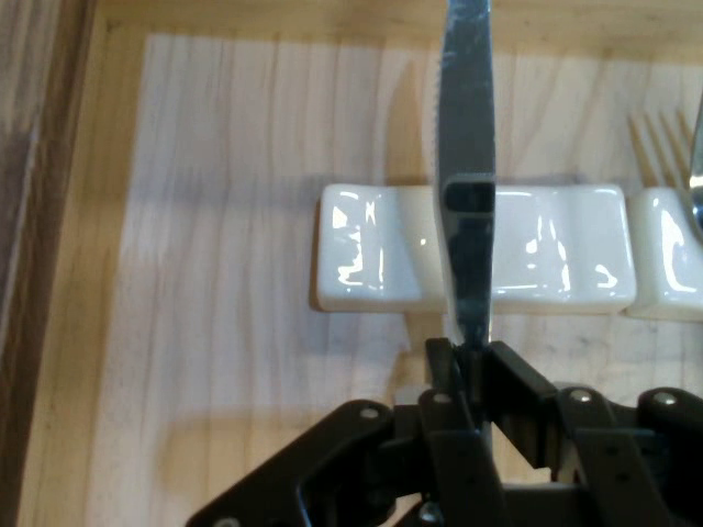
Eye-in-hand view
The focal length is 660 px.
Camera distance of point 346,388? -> Roughly 23.6 centimeters.
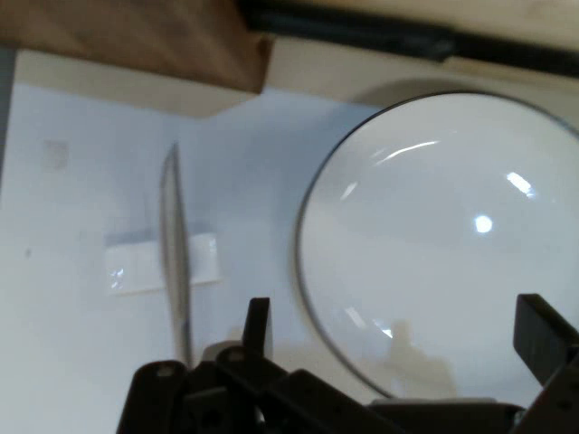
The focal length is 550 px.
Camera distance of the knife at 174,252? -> Roughly 35.5 centimeters.
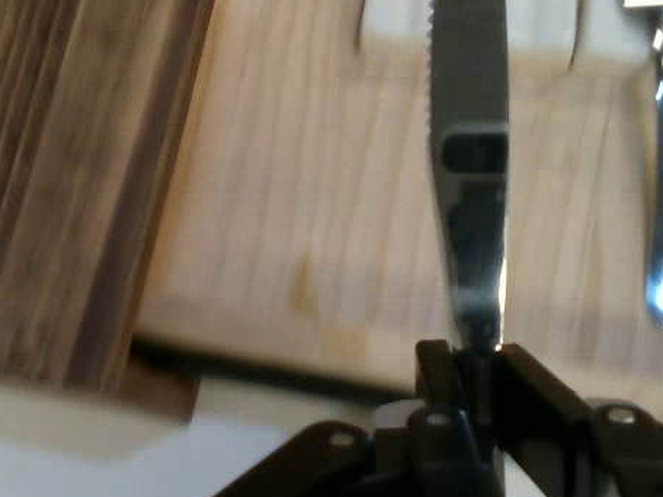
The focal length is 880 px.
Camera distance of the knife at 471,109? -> Roughly 16.6 centimeters.
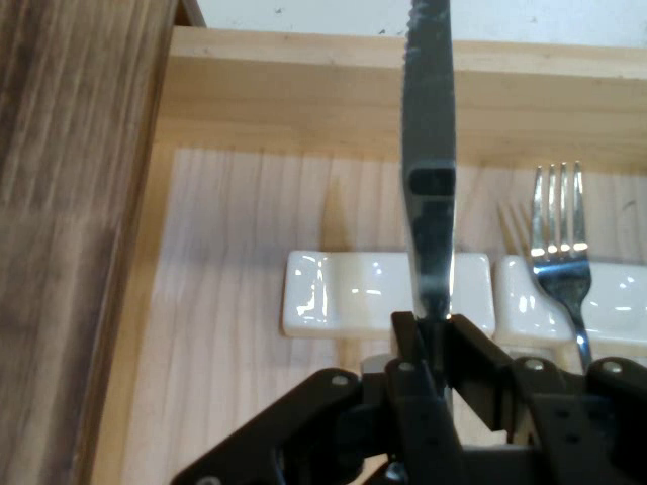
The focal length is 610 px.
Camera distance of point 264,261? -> Roughly 33.7 centimeters.
